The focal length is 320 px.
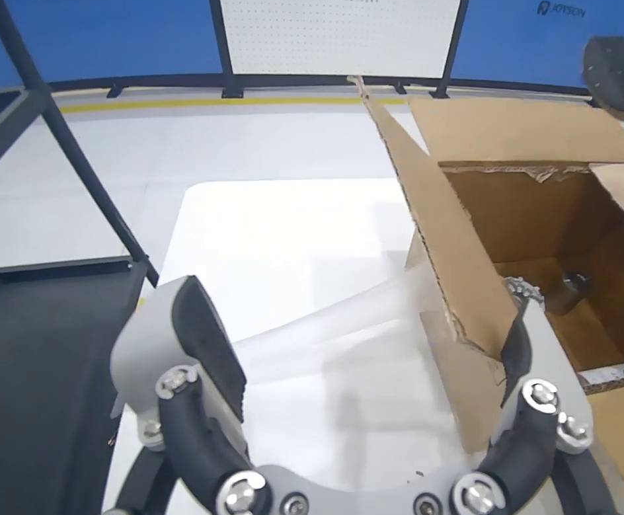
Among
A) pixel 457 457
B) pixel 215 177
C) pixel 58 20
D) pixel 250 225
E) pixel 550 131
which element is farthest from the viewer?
pixel 58 20

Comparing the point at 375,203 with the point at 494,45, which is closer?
the point at 375,203

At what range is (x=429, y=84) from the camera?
2276 millimetres

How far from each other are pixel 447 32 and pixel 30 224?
8.223 ft

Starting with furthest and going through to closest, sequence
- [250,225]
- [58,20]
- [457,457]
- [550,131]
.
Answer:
[58,20] → [250,225] → [550,131] → [457,457]

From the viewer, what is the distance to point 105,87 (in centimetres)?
225.8

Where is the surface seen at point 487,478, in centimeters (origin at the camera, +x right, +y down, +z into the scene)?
(3.3, 4.3, 5.2)

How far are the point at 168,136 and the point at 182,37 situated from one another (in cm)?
65.9

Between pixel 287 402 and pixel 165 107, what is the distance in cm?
230.1

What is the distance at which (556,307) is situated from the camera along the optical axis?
0.344 metres

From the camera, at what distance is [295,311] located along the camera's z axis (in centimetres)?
38.4

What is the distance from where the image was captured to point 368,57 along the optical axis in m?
2.156

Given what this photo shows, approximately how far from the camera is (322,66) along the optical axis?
2193 mm

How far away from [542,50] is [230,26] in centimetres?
213.3

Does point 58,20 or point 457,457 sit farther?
point 58,20

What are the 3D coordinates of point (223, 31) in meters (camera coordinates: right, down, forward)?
(-0.527, -1.350, 2.047)

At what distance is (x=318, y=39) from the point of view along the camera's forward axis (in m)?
2.082

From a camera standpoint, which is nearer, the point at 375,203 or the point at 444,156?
the point at 444,156

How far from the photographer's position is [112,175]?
1.661m

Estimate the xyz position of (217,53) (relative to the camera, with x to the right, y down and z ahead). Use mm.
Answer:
(-586, -1265, 2130)

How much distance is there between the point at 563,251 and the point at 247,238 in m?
0.456

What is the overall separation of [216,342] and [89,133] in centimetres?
229.1

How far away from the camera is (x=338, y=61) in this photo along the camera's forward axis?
85.51 inches
